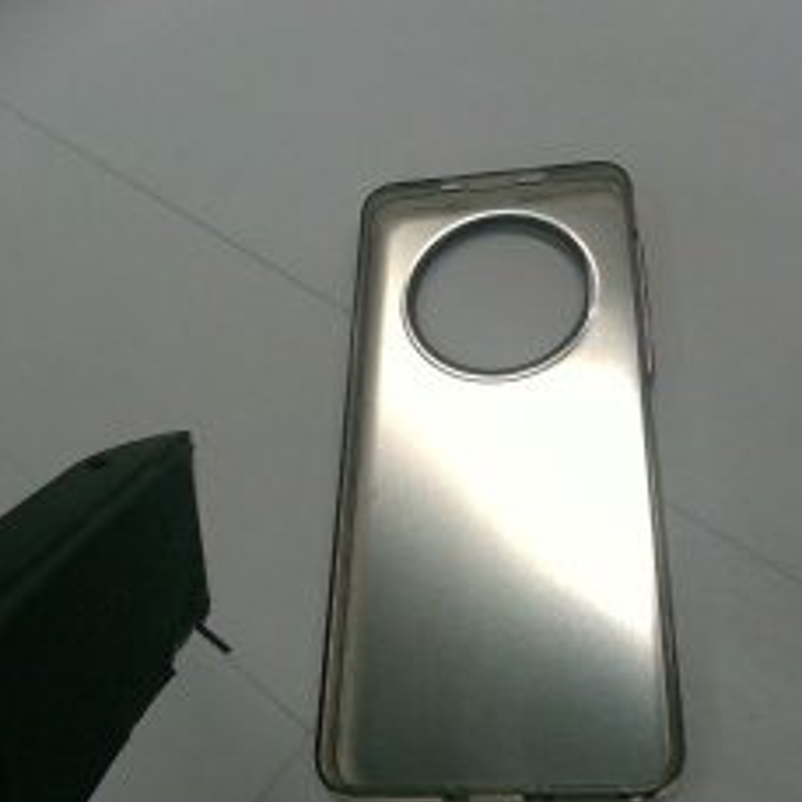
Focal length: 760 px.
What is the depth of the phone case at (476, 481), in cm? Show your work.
True span ≈ 8.2 cm
Endpoints: (340, 484), (655, 479)
Span in the image = √((655 − 340)² + (484 − 479)²) = 315 px
Distance = focal length × true span / span in the image = 760 × 8.2 / 315 = 19.8 cm
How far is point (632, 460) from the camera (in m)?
0.195
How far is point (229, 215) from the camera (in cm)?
25.0
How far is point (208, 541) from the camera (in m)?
0.202
